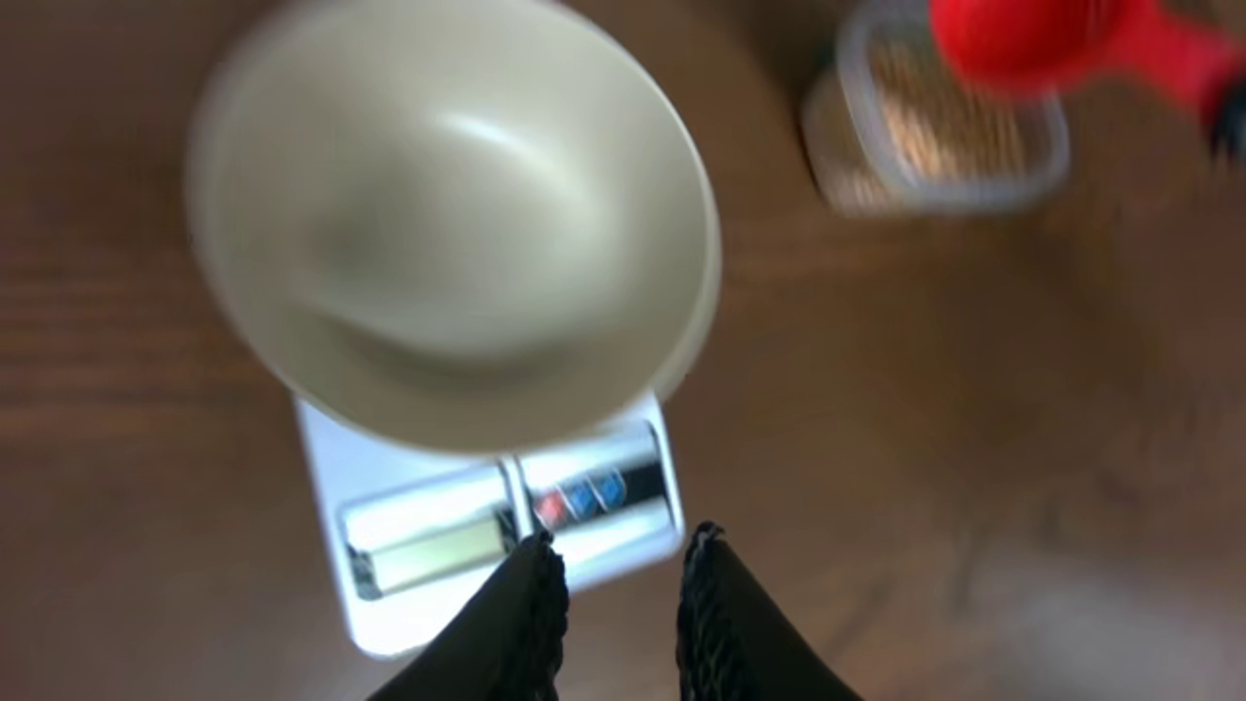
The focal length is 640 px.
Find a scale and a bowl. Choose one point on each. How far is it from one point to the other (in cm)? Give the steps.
Scale: pixel (425, 513), depth ~ 25.8 cm
Bowl: pixel (452, 195), depth ~ 26.6 cm
Offset across the image ~ 13.2 cm
Depth offset = 26.6 - 25.8 = 0.8 cm
Distance = sqrt(offset across the image**2 + depth offset**2) = sqrt(13.2**2 + 0.8**2) = 13.2 cm
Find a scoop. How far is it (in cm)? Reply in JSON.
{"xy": [1026, 47], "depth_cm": 22.1}
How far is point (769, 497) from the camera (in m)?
0.343
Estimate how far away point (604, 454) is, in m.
0.291
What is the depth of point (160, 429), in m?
0.246
